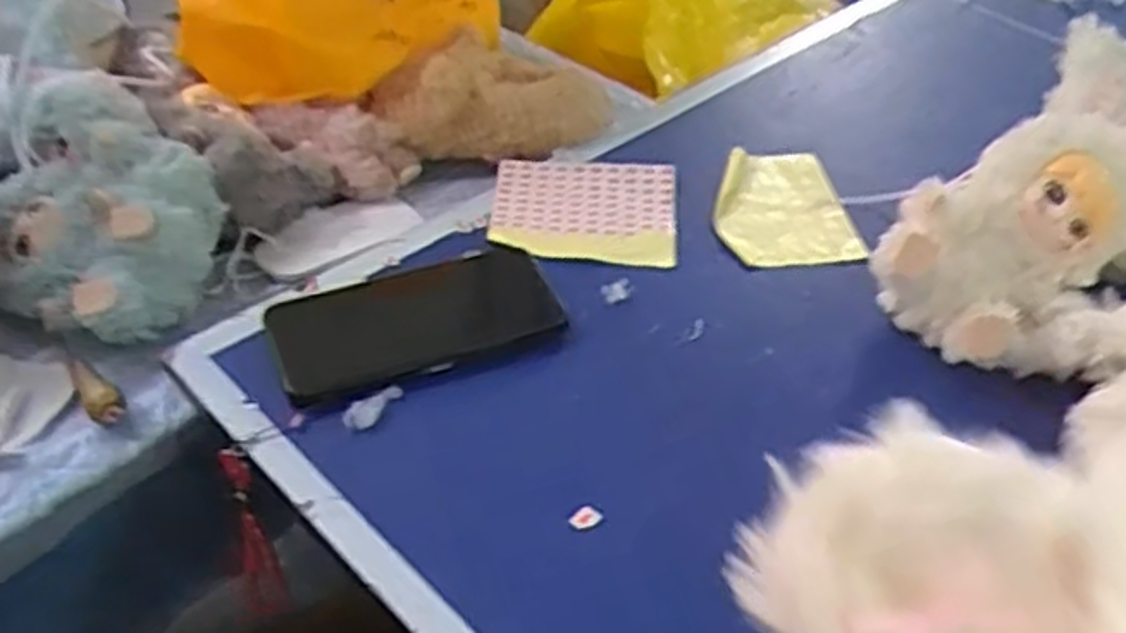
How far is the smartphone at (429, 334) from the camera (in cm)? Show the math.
Edges: (275, 361), (550, 287)
Real size across the view ~ 16.6 cm
Size in the image = sqrt((550 - 275)**2 + (361 - 287)**2) = 285 px
Focal length ~ 1050 px
Depth = focal length * real size / size in the image = 1050 * 16.6 / 285 = 61.2 cm
